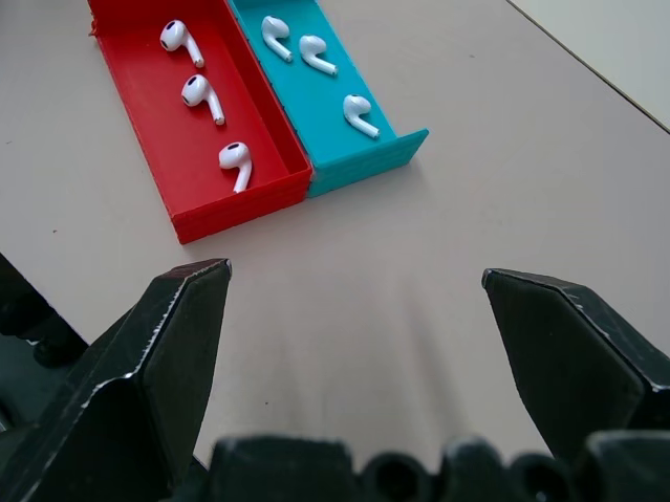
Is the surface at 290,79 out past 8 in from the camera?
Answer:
yes
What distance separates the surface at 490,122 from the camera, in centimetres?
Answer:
~29 cm
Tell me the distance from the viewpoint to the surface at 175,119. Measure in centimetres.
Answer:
~24 cm
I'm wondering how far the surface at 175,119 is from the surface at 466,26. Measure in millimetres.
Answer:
~231 mm
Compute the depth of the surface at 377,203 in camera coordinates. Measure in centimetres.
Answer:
~25 cm
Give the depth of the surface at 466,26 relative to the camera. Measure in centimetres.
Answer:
~32 cm
